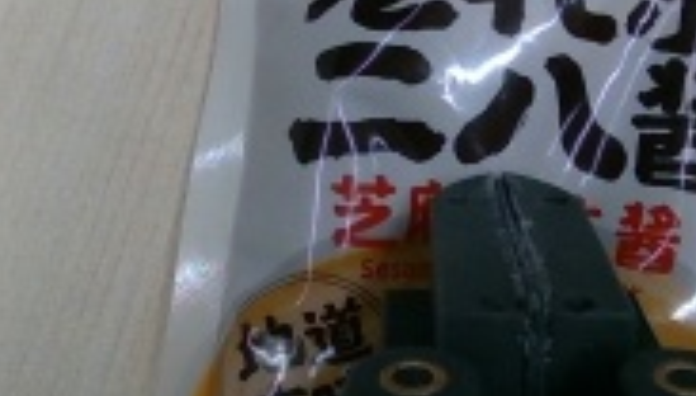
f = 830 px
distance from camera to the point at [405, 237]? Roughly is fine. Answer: 0.09 m.
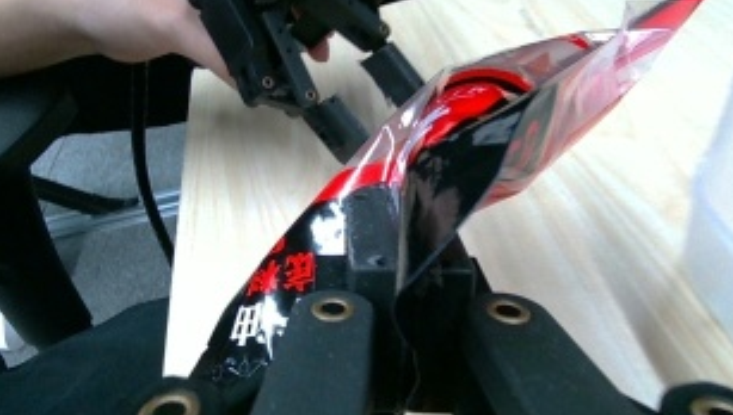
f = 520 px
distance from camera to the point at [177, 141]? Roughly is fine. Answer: 1.41 m.
